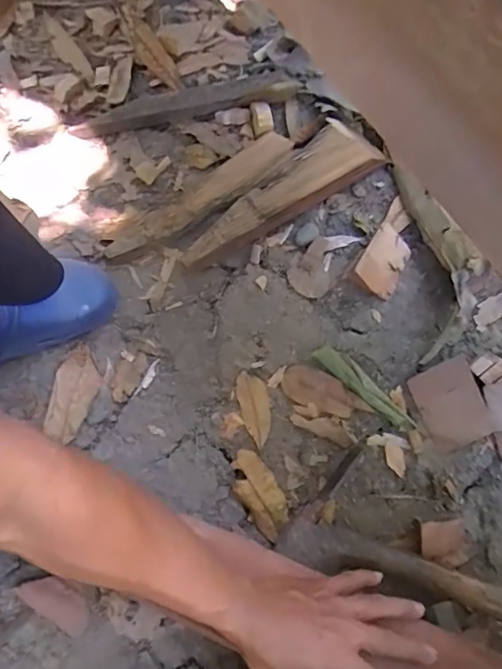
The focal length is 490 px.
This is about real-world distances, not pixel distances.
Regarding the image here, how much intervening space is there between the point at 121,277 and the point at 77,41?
43.6 cm

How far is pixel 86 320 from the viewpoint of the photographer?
23.73 inches

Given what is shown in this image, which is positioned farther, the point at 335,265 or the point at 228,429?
the point at 335,265

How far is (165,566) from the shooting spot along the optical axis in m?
0.338

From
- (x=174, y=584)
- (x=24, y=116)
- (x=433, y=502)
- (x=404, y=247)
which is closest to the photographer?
(x=174, y=584)

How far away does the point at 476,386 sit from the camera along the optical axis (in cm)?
58.0

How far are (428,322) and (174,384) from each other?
1.128 ft

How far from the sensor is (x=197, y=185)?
702 mm

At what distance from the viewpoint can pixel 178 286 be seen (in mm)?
660

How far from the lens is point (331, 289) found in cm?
67.1

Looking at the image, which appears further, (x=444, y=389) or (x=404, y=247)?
(x=404, y=247)

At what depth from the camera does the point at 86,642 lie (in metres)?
0.515

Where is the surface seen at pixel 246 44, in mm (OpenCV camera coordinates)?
(-7, -461, 782)

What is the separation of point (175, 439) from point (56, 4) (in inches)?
30.18

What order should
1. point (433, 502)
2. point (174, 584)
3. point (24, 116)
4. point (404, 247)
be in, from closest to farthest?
1. point (174, 584)
2. point (433, 502)
3. point (404, 247)
4. point (24, 116)

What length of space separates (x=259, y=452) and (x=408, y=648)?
244mm

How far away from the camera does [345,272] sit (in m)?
0.685

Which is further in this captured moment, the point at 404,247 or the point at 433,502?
the point at 404,247

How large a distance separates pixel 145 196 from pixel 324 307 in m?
0.306

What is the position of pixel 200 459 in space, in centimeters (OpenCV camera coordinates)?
(-6.0, 14.8, 58.3)

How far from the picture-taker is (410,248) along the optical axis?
695 mm

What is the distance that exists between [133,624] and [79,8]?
0.908 m

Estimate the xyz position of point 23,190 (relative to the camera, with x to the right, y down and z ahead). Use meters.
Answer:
(-0.328, -0.208, 0.711)
